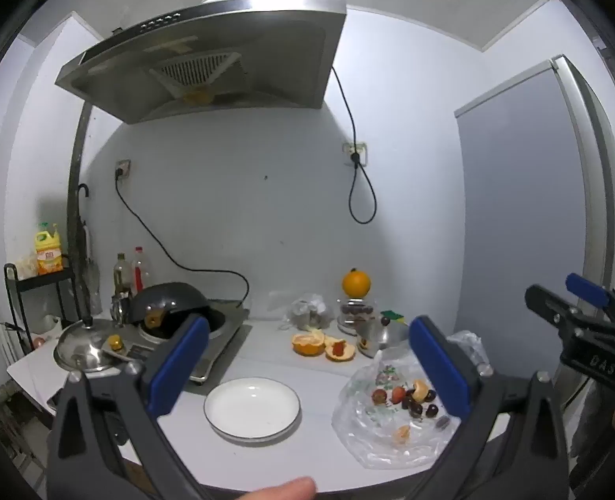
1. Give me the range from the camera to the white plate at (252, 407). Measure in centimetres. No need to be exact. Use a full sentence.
The depth of the white plate at (252, 407) is 40cm.
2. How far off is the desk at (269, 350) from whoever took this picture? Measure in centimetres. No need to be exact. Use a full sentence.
The estimated depth of the desk at (269, 350) from the camera is 67cm.
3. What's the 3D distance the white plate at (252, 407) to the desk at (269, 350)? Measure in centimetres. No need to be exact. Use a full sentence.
In the real scene, the white plate at (252, 407) and the desk at (269, 350) are separated by 27cm, point to point.
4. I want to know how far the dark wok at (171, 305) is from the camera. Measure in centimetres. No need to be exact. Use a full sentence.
Seen from the camera, the dark wok at (171, 305) lies at a depth of 59cm.
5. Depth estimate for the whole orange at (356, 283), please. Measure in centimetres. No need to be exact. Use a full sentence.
The camera sees the whole orange at (356, 283) at a depth of 75cm.
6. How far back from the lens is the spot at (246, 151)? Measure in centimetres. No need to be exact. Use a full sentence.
From the viewpoint of this photo, the spot at (246, 151) is 84cm away.
